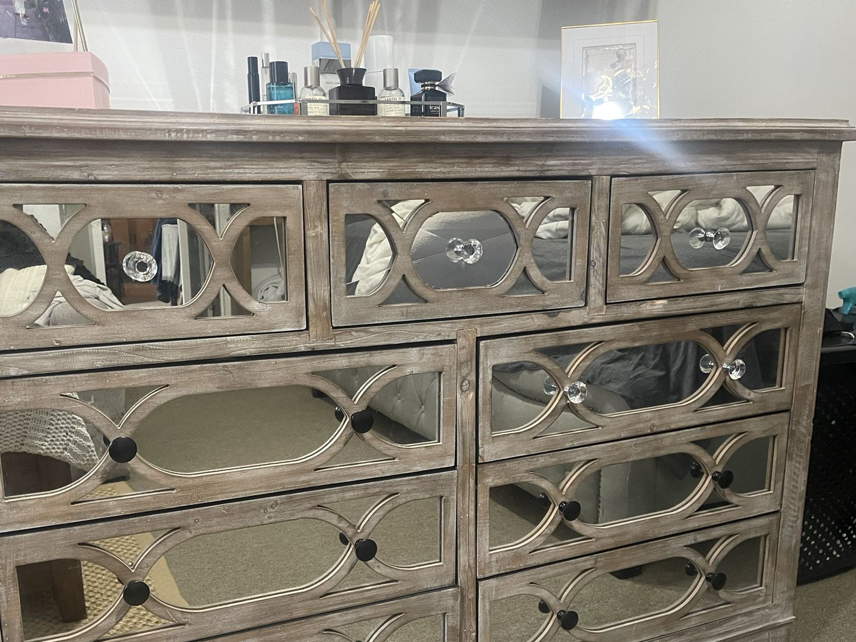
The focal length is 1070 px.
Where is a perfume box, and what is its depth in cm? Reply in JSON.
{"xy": [20, 79], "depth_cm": 146.5}
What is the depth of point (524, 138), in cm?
150.6
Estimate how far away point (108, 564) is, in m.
1.423
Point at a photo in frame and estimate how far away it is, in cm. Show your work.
Pixel: (609, 71)
Endpoints: (559, 104), (657, 39)
Span in the image = sqrt((657 - 559)**2 + (104 - 39)**2) = 118 px
True span ~ 21.7 cm
Depth = focal length * true span / span in the image = 1070 * 21.7 / 118 = 196.8 cm
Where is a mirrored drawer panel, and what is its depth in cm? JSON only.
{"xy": [209, 434], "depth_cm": 144.5}
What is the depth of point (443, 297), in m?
1.528
